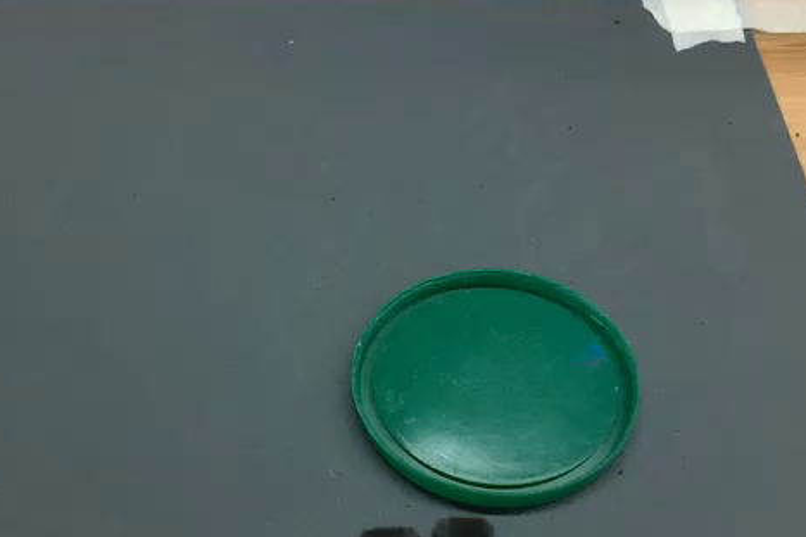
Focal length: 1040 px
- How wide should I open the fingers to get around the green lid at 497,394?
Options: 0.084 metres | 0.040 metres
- 0.084 metres
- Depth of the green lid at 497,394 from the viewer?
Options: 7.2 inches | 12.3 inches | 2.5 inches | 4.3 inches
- 12.3 inches
